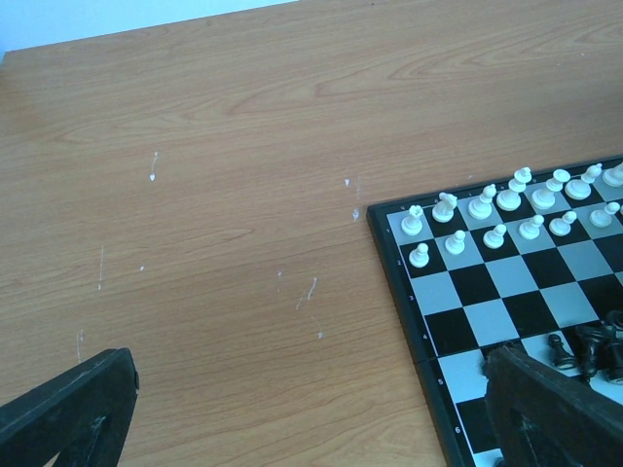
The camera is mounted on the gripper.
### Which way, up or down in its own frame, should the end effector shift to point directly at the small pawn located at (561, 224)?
down

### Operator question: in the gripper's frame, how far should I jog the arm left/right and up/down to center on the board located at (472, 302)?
12.7 centimetres to the right / 10.0 centimetres down

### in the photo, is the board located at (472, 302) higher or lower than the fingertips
higher

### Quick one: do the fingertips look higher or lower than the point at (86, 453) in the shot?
higher

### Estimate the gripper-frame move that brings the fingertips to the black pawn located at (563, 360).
17.6 centimetres to the right / 11.8 centimetres down / 13.1 centimetres forward

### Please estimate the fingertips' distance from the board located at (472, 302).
23.9 centimetres

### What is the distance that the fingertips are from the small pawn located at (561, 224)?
30.8 centimetres

